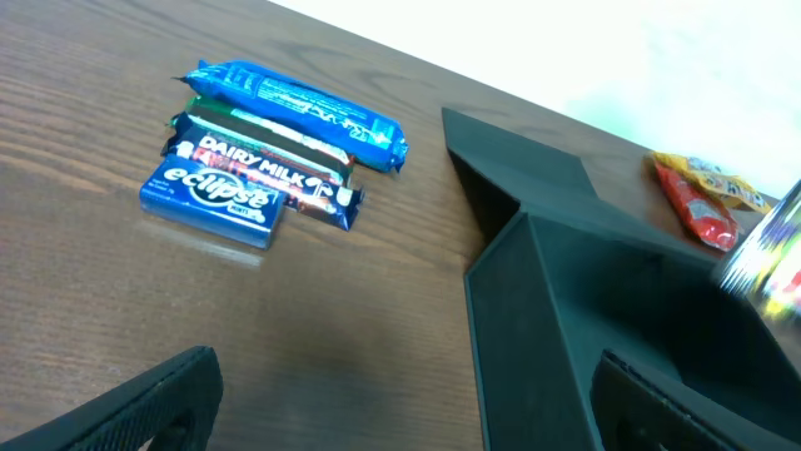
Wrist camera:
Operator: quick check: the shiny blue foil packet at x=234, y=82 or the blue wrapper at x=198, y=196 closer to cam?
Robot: The blue wrapper
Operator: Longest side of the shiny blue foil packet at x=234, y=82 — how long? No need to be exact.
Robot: 7 inches
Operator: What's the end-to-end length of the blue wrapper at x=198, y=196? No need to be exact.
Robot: 3 inches
